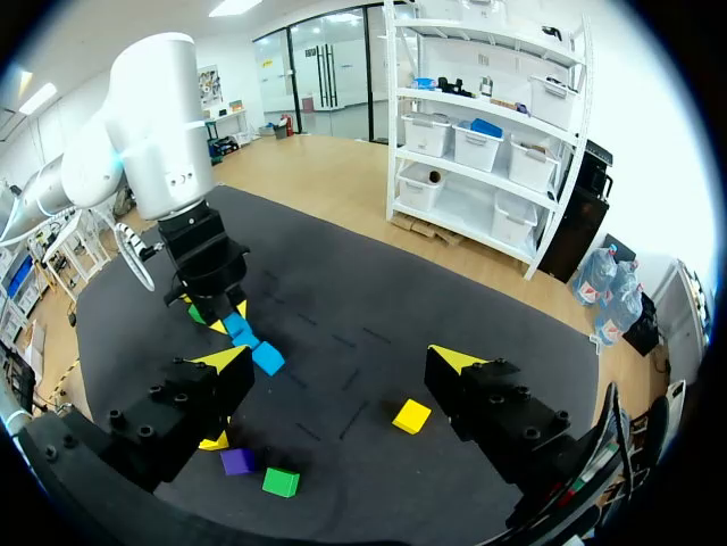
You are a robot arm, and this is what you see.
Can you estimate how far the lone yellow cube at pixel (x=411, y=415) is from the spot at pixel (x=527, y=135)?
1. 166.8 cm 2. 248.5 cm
1
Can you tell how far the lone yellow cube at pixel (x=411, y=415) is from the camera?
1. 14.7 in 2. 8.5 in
2
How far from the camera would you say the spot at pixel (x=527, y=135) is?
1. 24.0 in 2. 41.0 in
2
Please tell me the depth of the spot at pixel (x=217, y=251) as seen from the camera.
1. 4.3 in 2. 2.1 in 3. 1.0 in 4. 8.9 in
4
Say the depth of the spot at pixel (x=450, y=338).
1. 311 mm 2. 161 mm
1
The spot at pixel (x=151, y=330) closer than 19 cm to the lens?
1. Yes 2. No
2
